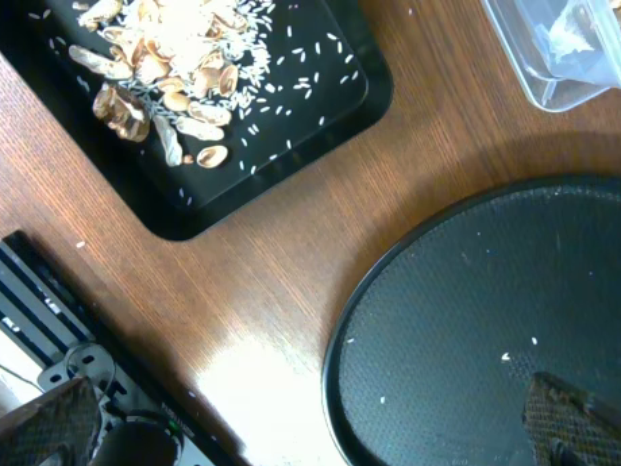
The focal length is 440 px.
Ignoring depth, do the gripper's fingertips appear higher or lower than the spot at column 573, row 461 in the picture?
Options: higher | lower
higher
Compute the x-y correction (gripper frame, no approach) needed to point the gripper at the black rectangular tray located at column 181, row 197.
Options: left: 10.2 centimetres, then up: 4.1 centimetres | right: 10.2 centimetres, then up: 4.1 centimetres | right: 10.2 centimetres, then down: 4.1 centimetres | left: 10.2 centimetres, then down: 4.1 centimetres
left: 10.2 centimetres, then down: 4.1 centimetres
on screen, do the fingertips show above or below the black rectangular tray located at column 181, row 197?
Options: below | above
below
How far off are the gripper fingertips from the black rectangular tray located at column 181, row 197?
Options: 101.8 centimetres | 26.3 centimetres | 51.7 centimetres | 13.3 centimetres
26.3 centimetres
